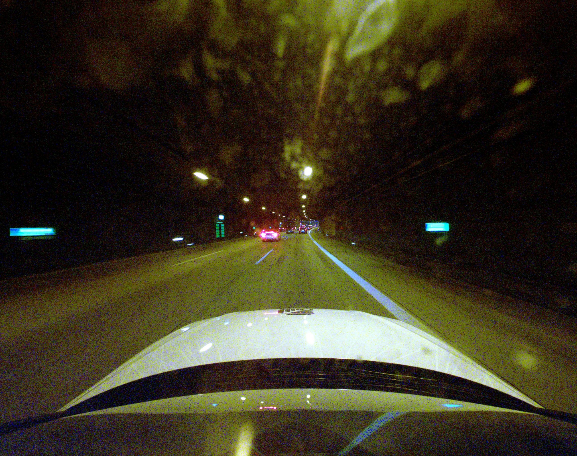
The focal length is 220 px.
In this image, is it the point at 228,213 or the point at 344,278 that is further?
the point at 228,213

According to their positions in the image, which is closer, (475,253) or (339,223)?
(475,253)

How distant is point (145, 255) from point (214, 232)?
14625mm

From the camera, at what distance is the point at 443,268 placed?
702 centimetres

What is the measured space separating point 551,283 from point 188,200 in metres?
23.3

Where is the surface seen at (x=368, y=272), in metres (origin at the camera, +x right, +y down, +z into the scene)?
(2.52, 1.49, 7.16)

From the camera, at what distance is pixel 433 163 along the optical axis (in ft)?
28.1

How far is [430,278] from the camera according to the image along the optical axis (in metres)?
6.27

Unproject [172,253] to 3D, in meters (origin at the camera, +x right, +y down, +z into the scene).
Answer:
(-7.57, 1.66, 13.61)

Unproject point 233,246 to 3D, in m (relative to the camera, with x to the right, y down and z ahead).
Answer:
(-5.07, 1.65, 18.45)

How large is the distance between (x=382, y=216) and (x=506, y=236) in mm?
8293

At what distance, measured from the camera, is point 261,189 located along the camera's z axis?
778 inches

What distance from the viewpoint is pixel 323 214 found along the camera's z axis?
50.6 metres

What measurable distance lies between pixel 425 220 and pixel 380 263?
275 cm

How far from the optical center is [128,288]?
5.60 m

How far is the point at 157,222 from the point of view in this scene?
1628 cm

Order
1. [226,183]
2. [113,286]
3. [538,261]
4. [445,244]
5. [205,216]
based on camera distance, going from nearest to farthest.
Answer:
1. [538,261]
2. [113,286]
3. [445,244]
4. [226,183]
5. [205,216]

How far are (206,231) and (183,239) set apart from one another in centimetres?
496

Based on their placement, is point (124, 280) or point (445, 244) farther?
point (445, 244)

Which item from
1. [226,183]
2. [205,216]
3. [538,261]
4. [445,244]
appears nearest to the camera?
[538,261]

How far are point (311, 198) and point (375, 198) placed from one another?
13.4 m

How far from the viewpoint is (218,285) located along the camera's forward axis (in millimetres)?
5774

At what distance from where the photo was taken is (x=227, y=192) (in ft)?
66.5
